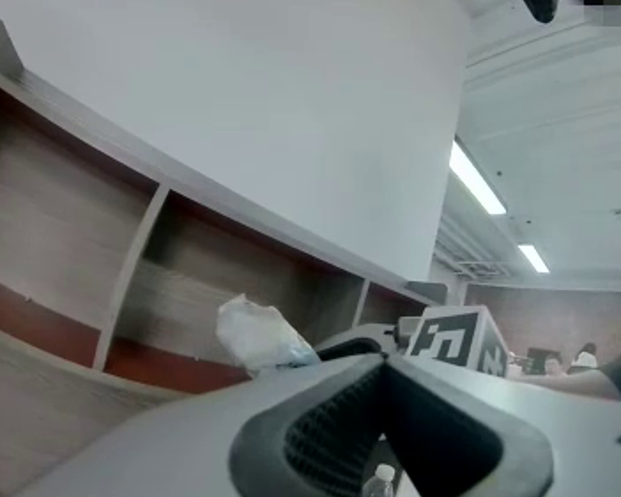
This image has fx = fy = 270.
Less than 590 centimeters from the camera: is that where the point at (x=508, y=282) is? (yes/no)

yes

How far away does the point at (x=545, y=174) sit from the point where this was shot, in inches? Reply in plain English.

In camera coordinates, the point at (x=545, y=174) has a depth of 68.7 inches.

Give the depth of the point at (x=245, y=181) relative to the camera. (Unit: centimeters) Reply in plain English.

Looking through the camera, the point at (x=245, y=181) is about 46.7 centimeters away.

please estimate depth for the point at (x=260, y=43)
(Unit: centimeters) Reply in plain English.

Measured from the camera, the point at (x=260, y=43) is 46.7 centimeters away.

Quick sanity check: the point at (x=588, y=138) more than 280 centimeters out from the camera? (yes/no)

no

